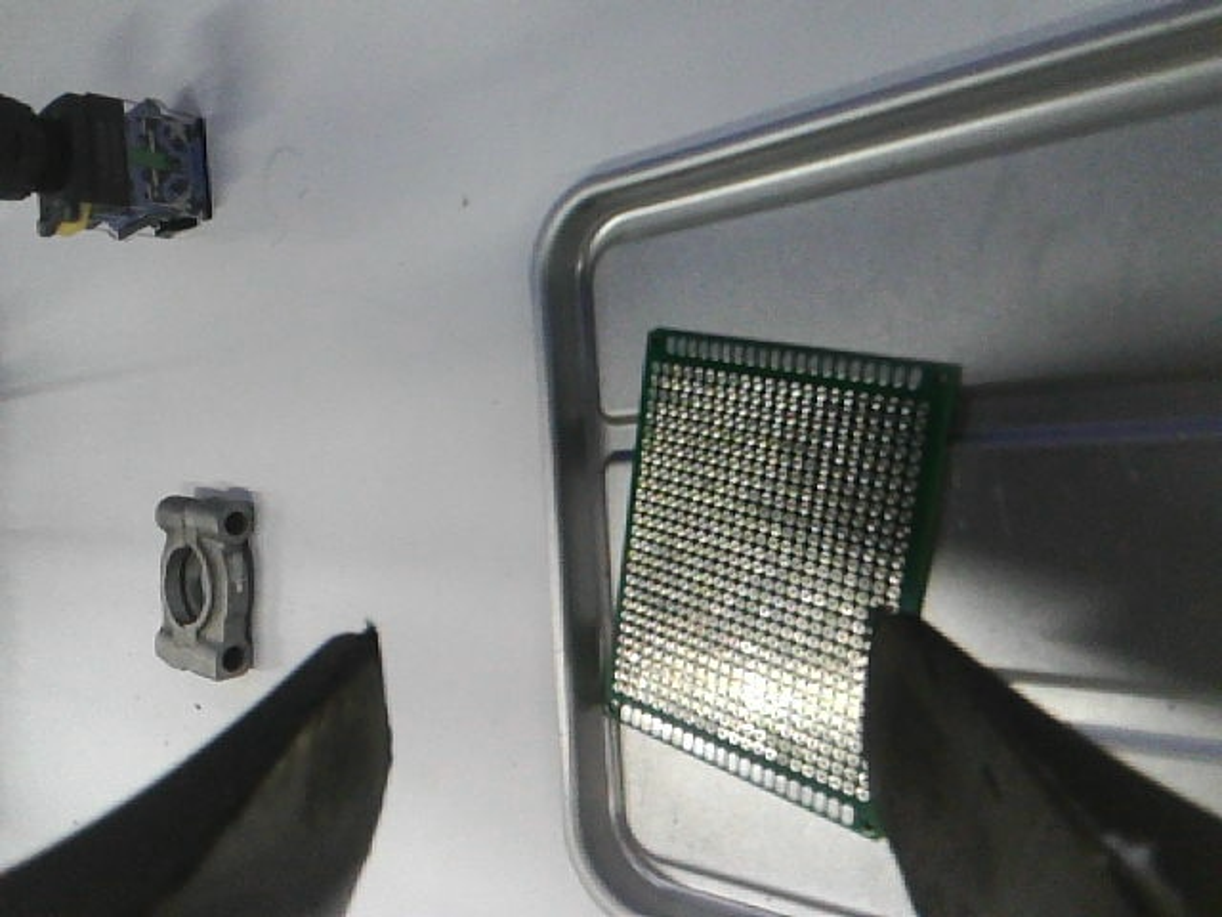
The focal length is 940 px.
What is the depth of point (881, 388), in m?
0.154
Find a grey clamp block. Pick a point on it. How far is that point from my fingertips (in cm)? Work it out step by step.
Where the fingertips would meet: pixel (629, 695), depth: about 11.7 cm
Grey clamp block: pixel (205, 558), depth: about 28.1 cm
Ahead = object depth - fingertip depth = 28.1 - 11.7 = 16.4 cm
Right of the fingertips: about -12.2 cm
Down from the fingertips: about 0.4 cm
Distance = sqrt(ahead^2 + right^2 + down^2) = sqrt(16.4^2 + (-12.2)^2 + 0.4^2) = 20.4 cm
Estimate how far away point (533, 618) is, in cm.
21.2
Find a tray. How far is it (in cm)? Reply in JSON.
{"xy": [1007, 218], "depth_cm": 14.4}
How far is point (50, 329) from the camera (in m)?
0.373
